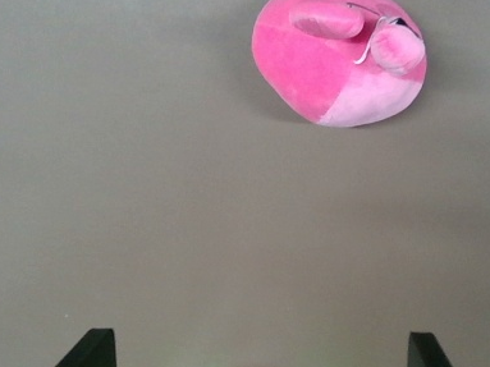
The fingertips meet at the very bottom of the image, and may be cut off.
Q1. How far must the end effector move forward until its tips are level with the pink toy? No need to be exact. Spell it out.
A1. twenty-nine centimetres

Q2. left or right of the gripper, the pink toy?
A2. right

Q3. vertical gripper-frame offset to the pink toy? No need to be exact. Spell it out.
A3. up fifteen centimetres

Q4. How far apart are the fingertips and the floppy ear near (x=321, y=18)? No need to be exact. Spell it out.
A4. thirty-one centimetres

